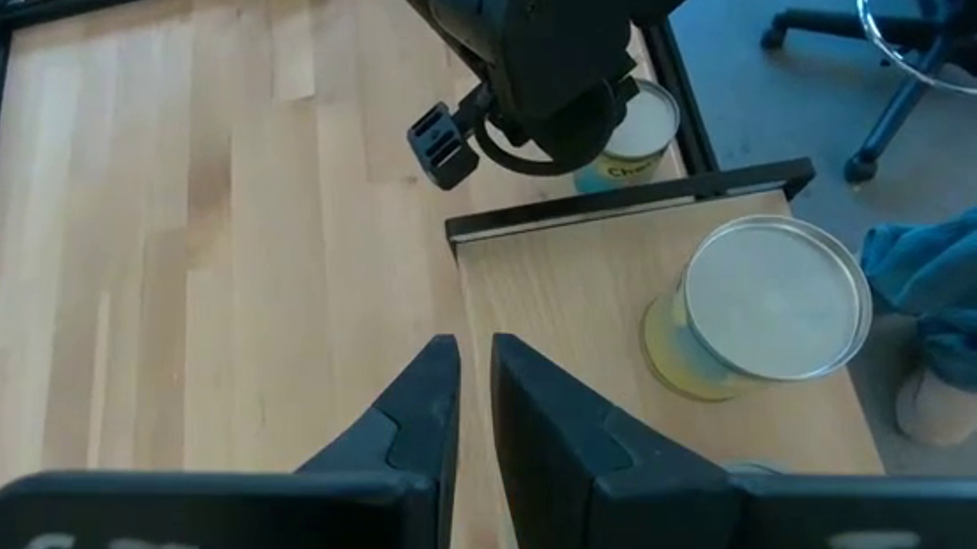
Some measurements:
[INFO] farther from lens, the black edge bar located at (787, 175) or the can located at (758, 323): The black edge bar.
[INFO] the can located at (758, 323) grasp width: 6.8 cm.
[INFO] length (the can located at (758, 323)): 10.9 cm.
